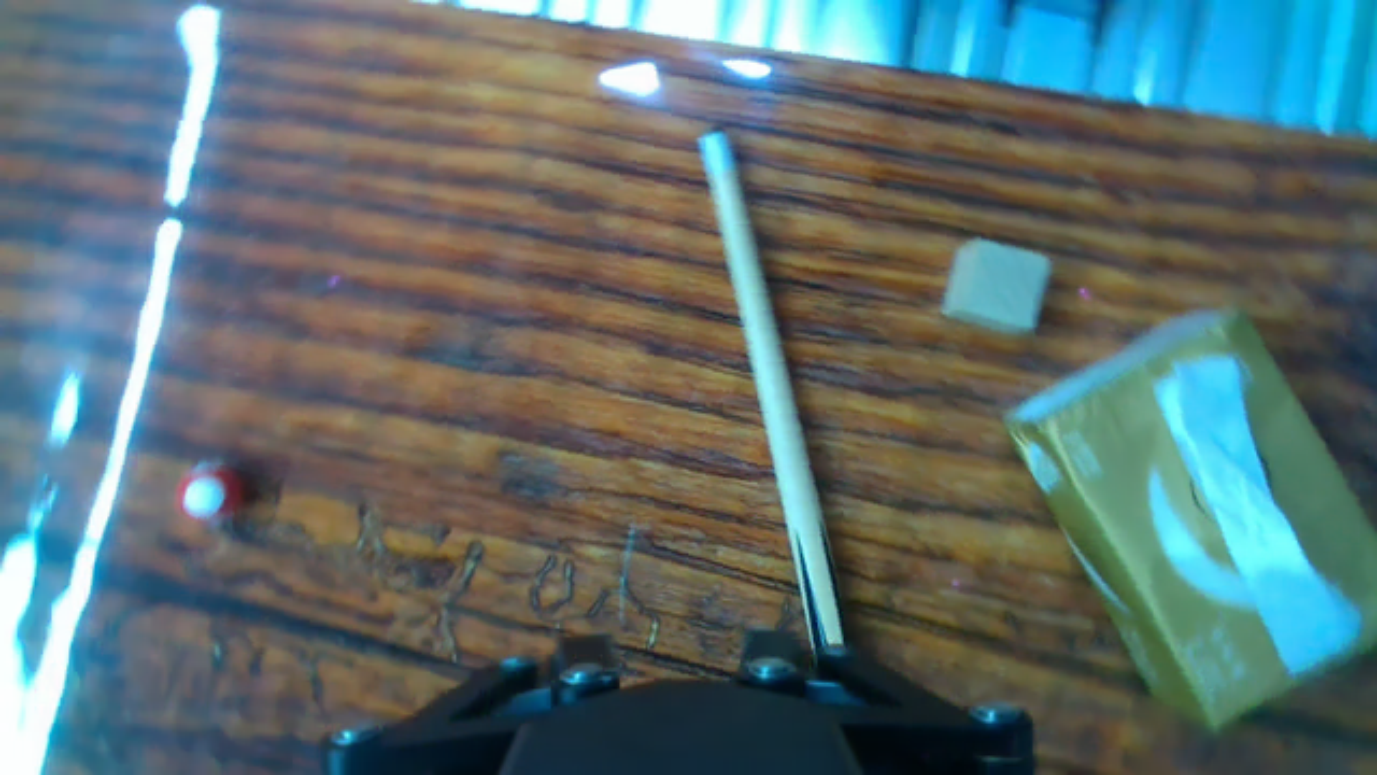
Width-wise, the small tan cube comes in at 3.6 centimeters.
